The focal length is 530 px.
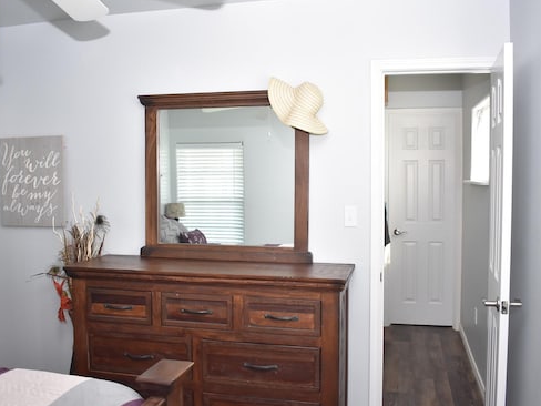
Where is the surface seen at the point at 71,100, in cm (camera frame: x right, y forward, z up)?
(-122, 321, 63)

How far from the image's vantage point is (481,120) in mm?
3697

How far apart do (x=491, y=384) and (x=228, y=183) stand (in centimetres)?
165

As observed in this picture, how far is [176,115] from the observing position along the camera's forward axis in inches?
120

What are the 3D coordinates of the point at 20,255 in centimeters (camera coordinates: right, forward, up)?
(-162, 337, -34)

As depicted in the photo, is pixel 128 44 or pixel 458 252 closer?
pixel 128 44

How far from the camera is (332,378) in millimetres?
2424

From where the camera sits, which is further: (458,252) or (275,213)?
(458,252)

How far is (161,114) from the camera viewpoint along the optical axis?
10.0ft

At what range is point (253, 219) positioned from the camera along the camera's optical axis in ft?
9.63

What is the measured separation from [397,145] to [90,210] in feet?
9.36

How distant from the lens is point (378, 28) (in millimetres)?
2790

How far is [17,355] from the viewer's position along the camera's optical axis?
134 inches

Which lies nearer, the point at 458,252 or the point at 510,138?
the point at 510,138

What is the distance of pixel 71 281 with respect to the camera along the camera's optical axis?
9.37ft

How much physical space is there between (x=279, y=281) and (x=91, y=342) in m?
1.10

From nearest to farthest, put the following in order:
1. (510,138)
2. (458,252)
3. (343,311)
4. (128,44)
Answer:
(510,138) < (343,311) < (128,44) < (458,252)

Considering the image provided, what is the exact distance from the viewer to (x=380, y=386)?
2894mm

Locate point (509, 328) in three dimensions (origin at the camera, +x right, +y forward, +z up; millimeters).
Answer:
(1161, 2594, -612)

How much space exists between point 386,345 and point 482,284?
1.15 m

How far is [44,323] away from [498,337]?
2.66 meters

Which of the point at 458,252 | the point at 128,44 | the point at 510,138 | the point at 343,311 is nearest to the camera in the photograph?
the point at 510,138

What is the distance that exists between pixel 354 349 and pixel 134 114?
184 centimetres
